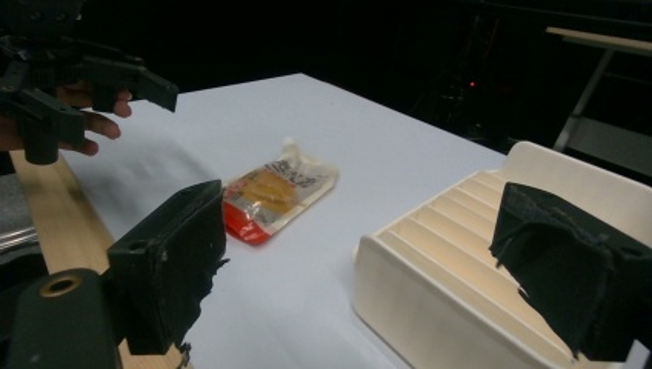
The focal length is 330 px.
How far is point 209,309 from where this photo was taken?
24.8 centimetres

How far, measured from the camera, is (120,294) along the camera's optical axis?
0.065m

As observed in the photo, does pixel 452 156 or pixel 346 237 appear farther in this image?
pixel 452 156

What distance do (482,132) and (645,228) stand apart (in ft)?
5.707

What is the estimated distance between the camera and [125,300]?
6.5 centimetres

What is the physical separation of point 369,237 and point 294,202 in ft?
0.526

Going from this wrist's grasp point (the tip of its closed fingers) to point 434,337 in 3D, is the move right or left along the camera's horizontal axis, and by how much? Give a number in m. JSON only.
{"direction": "right", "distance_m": 0.052}

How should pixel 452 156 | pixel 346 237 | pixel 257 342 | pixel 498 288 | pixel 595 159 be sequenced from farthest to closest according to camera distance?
pixel 595 159, pixel 452 156, pixel 346 237, pixel 257 342, pixel 498 288

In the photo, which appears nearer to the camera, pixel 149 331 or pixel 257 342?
pixel 149 331

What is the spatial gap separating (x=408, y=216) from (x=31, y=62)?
0.306 m

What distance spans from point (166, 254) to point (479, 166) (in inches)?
18.55

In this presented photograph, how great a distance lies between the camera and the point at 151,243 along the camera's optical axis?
0.064m

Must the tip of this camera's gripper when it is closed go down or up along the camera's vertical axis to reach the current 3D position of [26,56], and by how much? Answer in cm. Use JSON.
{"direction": "up", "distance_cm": 10.1}

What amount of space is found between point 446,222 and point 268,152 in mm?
270

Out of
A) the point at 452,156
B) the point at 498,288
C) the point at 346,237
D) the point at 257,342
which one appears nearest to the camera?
the point at 498,288

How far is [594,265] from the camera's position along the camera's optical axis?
64 millimetres

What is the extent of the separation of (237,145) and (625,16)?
1.268 meters

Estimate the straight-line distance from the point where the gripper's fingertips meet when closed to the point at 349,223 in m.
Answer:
0.234

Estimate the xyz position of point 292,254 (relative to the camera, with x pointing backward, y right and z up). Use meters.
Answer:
(-0.302, -0.029, -0.062)

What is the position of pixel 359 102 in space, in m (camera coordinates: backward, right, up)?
(-0.644, 0.066, 0.161)

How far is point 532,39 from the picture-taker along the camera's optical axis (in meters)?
1.635

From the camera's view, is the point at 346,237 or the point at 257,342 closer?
the point at 257,342

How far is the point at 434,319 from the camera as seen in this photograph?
17.9 cm

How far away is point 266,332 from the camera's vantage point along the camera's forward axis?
0.236 metres

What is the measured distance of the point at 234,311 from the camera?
0.249 meters

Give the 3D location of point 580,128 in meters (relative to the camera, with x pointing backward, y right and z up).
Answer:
(-1.417, 1.095, 0.244)

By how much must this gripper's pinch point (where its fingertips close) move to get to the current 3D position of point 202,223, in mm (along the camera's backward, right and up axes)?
(31, -39, -1)
